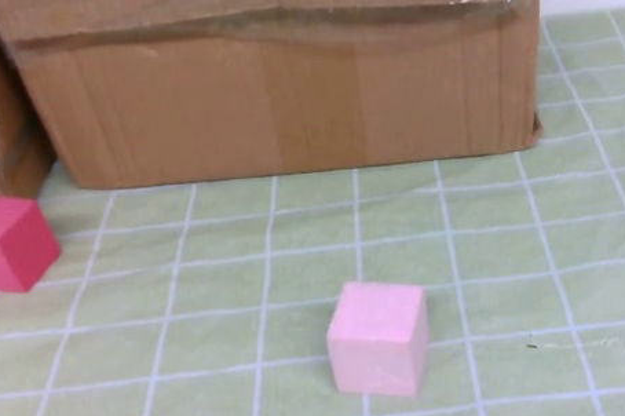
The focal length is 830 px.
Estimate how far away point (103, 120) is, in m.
0.456
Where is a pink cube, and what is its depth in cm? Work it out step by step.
Location: (379, 334)
Edges: (374, 393), (382, 284)
Size in the image = sqrt((382 - 374)^2 + (393 - 284)^2) = 109 px
Actual size ≈ 4.6 cm
Distance = focal length * actual size / size in the image = 830 * 4.6 / 109 = 35.0 cm
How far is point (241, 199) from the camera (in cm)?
46.9
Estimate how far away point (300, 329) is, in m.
0.388
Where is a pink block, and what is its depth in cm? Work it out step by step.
Location: (15, 247)
Edges: (15, 199), (15, 291)
Size in the image = 291 - 199 = 92 px
Actual size ≈ 4.6 cm
Distance = focal length * actual size / size in the image = 830 * 4.6 / 92 = 41.5 cm
